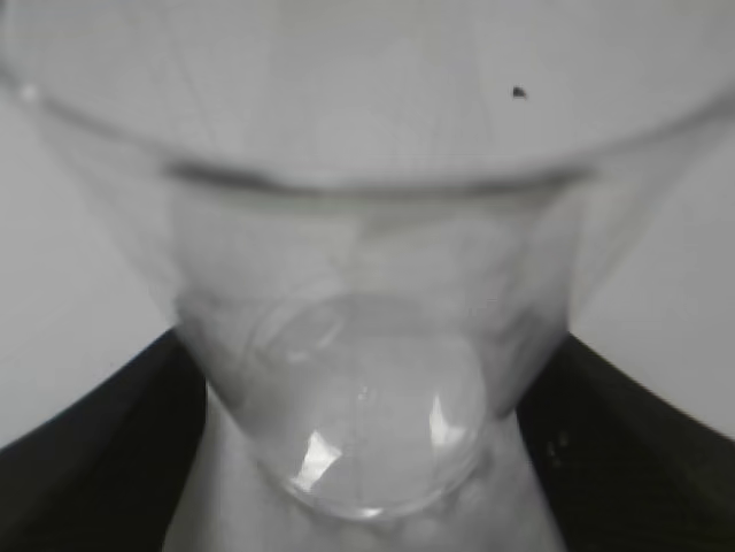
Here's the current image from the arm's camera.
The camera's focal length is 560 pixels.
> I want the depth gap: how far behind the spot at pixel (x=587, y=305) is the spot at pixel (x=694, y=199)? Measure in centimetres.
2.3 cm.
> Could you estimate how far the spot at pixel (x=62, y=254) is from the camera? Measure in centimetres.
14.4 cm.
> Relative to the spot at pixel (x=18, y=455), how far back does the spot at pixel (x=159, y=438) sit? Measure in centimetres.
2.5 cm.
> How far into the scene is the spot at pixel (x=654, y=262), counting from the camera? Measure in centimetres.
14.4 cm.
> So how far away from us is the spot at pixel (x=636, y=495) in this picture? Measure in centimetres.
7.8 cm.
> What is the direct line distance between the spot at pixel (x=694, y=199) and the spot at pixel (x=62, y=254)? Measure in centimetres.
17.0 cm.
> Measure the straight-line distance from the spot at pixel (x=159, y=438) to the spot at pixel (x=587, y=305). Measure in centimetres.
9.8 cm.
